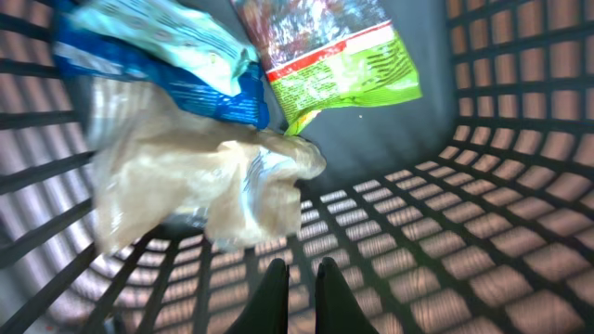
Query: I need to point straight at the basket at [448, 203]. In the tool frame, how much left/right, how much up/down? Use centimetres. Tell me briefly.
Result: The gripper should go 12.2 cm right and 6.0 cm down.
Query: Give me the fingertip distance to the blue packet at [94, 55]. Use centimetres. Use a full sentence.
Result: The blue packet at [94, 55] is located 23.8 cm from the end effector's fingertips.
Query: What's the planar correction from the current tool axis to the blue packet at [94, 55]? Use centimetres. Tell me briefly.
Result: Move 15.6 cm left and 4.9 cm up.
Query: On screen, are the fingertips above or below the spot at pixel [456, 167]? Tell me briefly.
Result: The fingertips appear below the spot at pixel [456, 167] in the 2D image.
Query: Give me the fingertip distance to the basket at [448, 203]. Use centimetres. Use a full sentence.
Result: The basket at [448, 203] is located 19.2 cm from the end effector's fingertips.
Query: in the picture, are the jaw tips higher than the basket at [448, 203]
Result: No.
